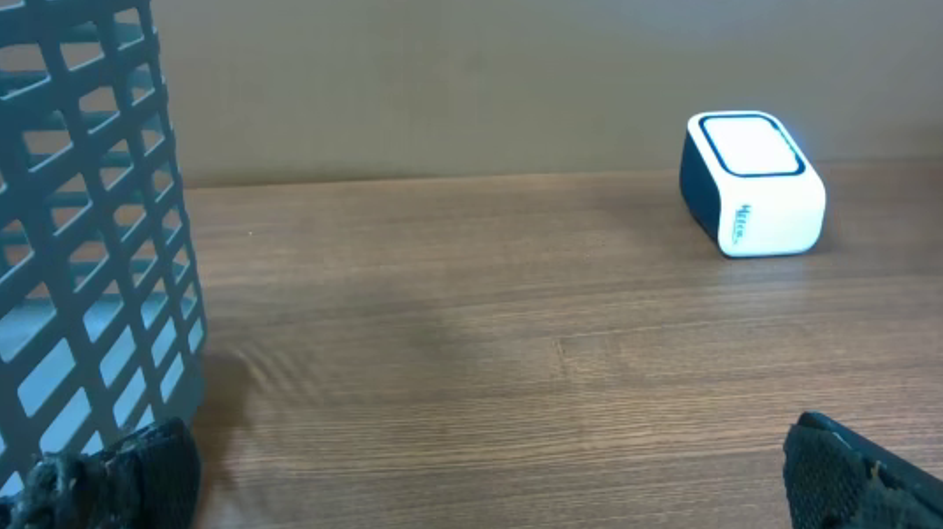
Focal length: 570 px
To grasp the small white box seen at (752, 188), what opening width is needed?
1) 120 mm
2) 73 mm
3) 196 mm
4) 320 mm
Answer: 1)
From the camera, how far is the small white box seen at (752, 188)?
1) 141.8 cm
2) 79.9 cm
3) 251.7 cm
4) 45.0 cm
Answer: 4)
